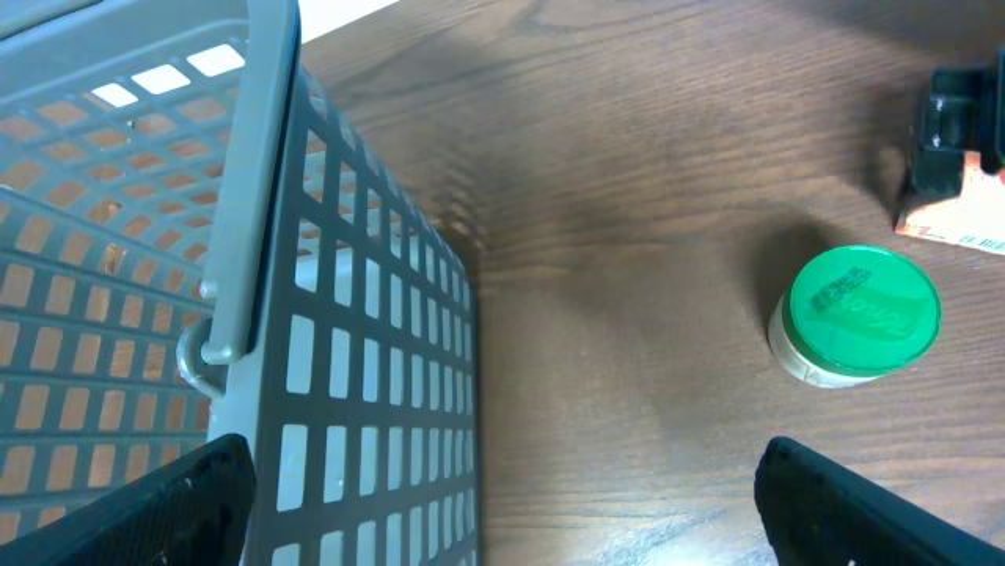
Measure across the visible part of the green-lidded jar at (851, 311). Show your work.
Physical size ≈ 6.6 cm
Edge pixels: (831, 250), (874, 378)
Apparent size = √((874 − 831)² + (378 − 250)²) = 135 px
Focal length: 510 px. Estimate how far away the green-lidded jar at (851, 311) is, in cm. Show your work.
Distance from the camera = focal length × physical size ÷ apparent size = 510 × 6.6 ÷ 135 = 24.9 cm
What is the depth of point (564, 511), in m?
0.351
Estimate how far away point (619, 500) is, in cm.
34.1
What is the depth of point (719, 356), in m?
0.346
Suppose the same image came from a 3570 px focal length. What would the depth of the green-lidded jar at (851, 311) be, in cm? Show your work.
Distance from the camera = focal length × physical size ÷ apparent size = 3570 × 6.6 ÷ 135 = 174.5 cm
